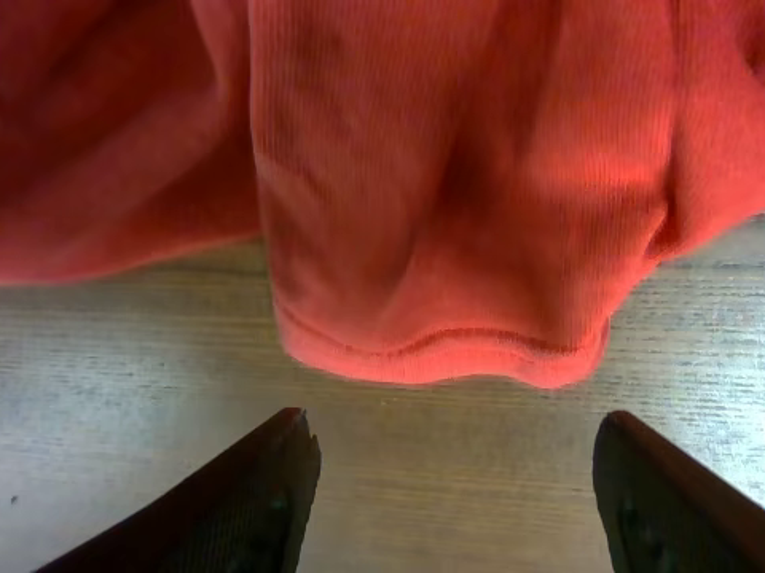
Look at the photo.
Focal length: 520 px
approach-axis distance from the jaw tips to the orange-red cloth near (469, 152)	2.7 centimetres
the orange-red cloth lateral position vs fingertips	right by 0.3 centimetres
